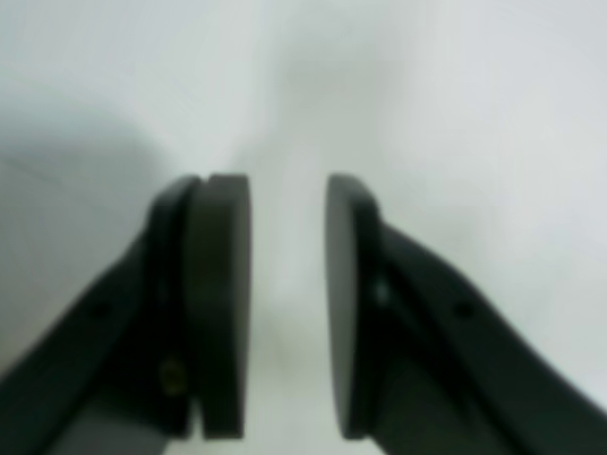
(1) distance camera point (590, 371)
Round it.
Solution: It's roughly 18 cm from the lens.
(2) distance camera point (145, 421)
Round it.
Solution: It's roughly 9 cm from the lens.
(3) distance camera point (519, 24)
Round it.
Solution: It's roughly 19 cm from the lens.
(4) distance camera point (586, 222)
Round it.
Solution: It's roughly 19 cm from the lens.
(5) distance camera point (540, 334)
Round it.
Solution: It's roughly 18 cm from the lens.
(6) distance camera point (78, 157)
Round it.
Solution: It's roughly 17 cm from the lens.
